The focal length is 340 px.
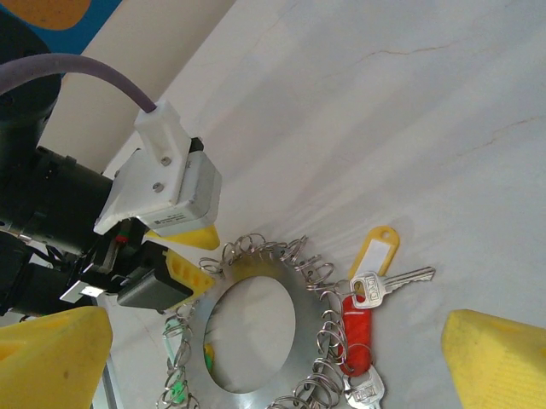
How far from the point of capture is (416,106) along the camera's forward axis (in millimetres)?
265

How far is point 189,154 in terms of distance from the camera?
19.3cm

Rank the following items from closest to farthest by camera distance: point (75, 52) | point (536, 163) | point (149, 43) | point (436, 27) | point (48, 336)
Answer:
point (48, 336) < point (536, 163) < point (436, 27) < point (75, 52) < point (149, 43)

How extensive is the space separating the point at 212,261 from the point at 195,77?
374mm

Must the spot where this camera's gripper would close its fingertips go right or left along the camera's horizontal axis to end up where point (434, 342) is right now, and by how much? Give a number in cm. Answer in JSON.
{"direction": "right", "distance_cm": 8.9}

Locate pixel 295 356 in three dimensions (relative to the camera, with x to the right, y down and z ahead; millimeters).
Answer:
(16, 103, 225)

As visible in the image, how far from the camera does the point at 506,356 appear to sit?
0.07m

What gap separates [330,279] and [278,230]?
0.07m

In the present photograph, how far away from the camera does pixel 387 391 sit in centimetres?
18.6

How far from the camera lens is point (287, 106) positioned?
1.208 feet

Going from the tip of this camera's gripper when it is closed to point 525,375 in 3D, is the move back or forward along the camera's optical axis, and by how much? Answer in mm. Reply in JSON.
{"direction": "back", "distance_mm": 29}

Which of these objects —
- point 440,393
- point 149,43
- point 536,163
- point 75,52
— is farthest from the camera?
point 149,43

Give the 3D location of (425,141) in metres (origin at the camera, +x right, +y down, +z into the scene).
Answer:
(0.113, -0.047, 0.245)

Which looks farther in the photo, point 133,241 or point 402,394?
point 133,241

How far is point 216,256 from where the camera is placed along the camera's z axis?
1.057ft

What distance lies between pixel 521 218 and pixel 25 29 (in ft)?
0.88

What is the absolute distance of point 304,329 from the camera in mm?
230

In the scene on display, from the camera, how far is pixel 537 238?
177 millimetres

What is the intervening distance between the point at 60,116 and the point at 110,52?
0.15m

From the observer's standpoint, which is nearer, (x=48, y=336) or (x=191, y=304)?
(x=48, y=336)

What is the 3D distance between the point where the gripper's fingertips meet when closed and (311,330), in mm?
144

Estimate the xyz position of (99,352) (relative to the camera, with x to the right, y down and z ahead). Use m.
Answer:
(-0.047, 0.040, 0.090)

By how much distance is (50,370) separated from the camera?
0.235 ft

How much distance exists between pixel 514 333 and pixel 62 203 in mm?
224

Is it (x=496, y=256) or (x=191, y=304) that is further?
(x=191, y=304)

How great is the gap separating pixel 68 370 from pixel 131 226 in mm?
148

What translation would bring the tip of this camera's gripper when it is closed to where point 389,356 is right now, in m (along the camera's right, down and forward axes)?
(0.067, 0.055, 0.099)
